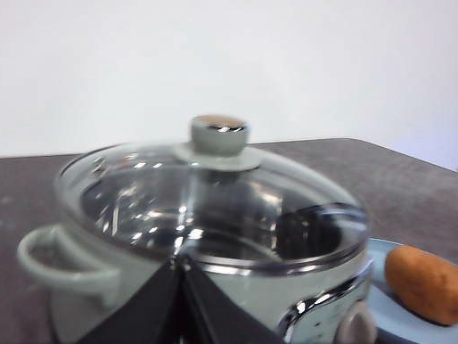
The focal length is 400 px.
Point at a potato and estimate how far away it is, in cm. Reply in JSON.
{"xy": [423, 279], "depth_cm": 40.8}
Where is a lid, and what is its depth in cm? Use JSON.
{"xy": [273, 217], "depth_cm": 35.5}
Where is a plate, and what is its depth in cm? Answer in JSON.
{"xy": [401, 328], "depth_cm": 40.0}
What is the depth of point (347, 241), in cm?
28.1
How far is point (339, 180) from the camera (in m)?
0.81
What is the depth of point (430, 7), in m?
1.07
